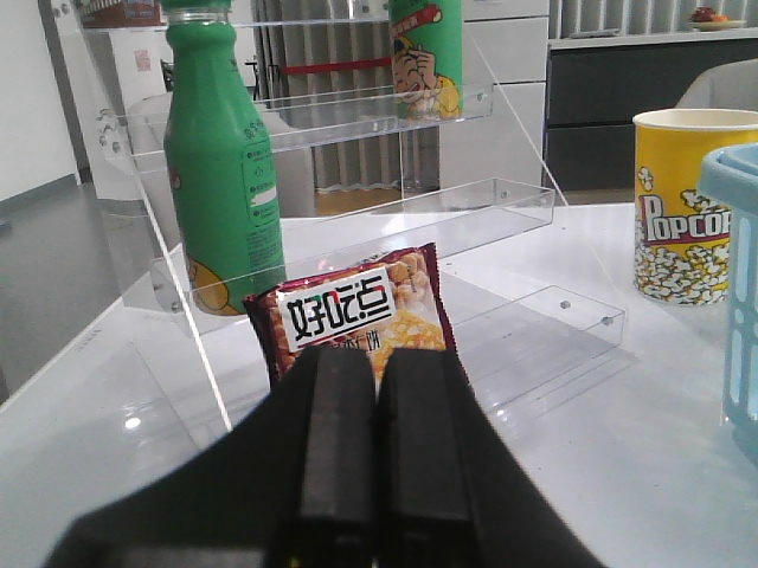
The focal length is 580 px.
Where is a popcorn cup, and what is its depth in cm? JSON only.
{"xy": [686, 207], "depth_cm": 54.2}
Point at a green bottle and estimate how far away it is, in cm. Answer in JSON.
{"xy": [219, 178], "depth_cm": 35.8}
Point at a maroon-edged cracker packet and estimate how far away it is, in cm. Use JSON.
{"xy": [357, 310], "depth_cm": 37.7}
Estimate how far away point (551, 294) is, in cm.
63.2
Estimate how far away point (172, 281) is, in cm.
37.0
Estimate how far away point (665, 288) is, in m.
0.58
